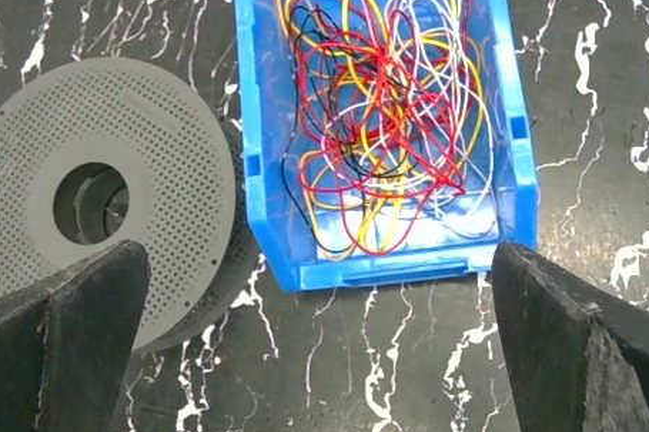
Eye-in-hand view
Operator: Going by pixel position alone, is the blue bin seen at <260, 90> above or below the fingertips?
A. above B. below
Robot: A. above
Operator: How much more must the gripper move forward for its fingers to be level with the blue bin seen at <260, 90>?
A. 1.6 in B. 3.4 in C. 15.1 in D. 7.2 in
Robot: D. 7.2 in
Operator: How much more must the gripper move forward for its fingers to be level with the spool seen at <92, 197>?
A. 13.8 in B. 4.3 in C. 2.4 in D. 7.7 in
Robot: D. 7.7 in
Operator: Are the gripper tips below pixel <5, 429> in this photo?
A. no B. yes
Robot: A. no
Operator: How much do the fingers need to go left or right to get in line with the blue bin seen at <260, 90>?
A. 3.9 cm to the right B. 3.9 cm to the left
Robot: B. 3.9 cm to the left
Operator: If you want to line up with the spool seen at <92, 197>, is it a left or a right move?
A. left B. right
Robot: A. left
